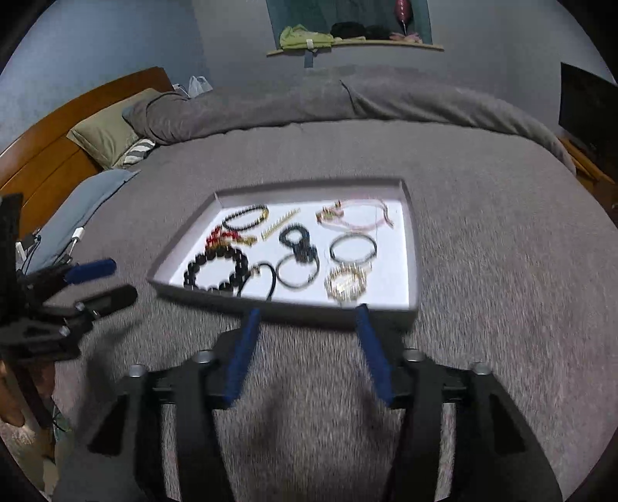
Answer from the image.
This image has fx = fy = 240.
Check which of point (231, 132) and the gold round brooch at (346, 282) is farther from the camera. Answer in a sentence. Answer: In this photo, of point (231, 132) and the gold round brooch at (346, 282), the more distant one is point (231, 132).
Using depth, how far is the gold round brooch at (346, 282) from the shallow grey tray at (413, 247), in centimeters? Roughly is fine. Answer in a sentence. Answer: The vector from the gold round brooch at (346, 282) to the shallow grey tray at (413, 247) has a length of 7cm.
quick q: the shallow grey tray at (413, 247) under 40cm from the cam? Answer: Yes.
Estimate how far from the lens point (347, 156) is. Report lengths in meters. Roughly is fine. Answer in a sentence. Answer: Seen from the camera, point (347, 156) lies at a depth of 0.43m.
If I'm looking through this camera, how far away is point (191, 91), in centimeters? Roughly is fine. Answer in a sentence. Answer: Looking through the camera, point (191, 91) is about 155cm away.
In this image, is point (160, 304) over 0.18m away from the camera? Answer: Yes.
